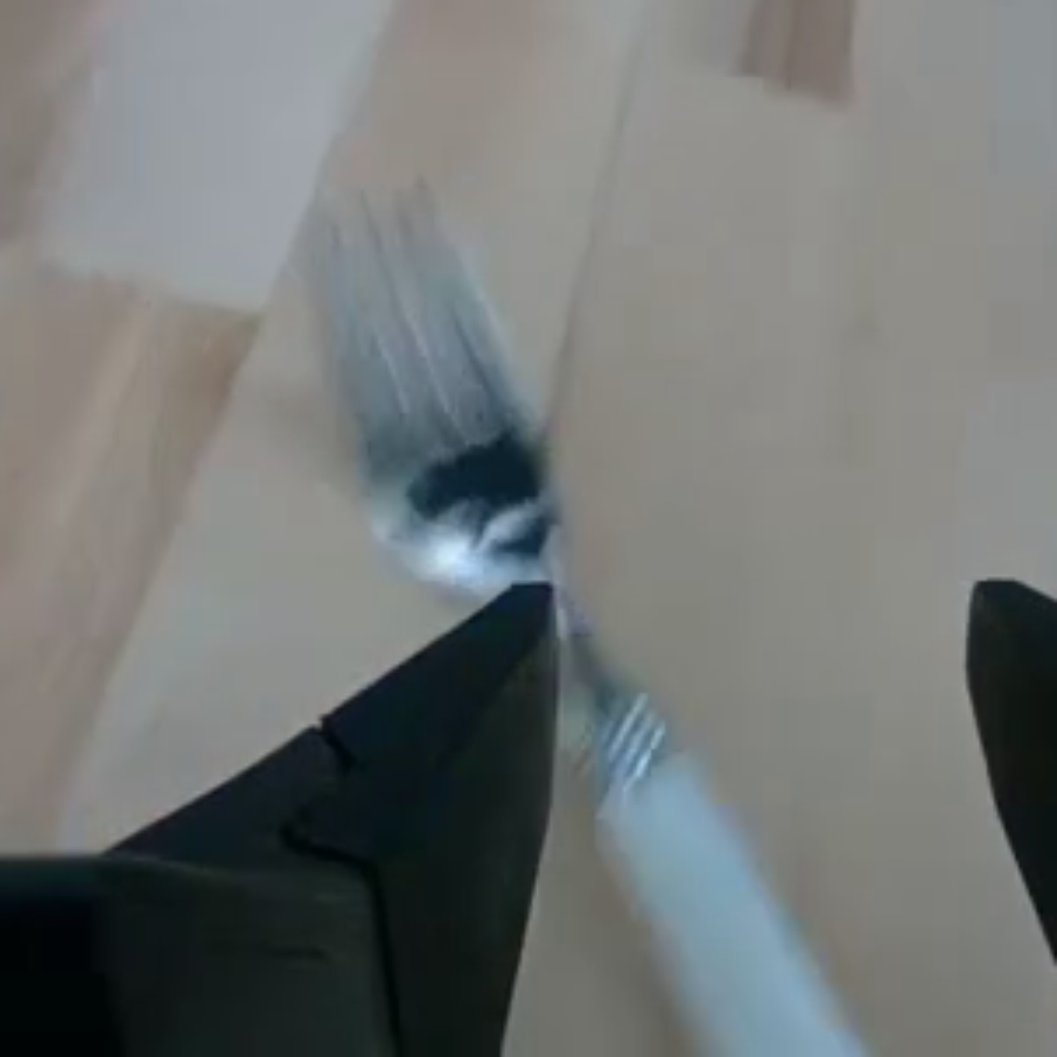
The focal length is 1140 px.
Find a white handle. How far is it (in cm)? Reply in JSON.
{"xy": [740, 964], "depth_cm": 13.9}
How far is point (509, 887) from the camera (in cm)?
8.5
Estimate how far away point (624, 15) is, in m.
0.22
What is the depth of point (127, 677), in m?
0.14
